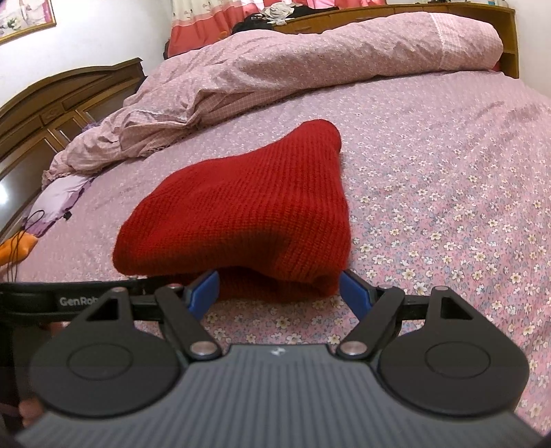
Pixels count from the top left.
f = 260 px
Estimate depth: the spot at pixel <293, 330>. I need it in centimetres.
The depth is 18.6 centimetres.

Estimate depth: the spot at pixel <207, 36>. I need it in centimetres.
I'd say 209.7 centimetres.

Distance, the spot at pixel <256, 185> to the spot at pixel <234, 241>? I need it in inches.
Looks like 2.0 inches.

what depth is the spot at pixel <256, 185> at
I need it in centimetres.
It's about 19.9 centimetres away.

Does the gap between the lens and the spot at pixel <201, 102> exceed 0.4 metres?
Yep

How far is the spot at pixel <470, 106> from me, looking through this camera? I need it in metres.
The camera is 0.366 metres from the spot at pixel <470, 106>.

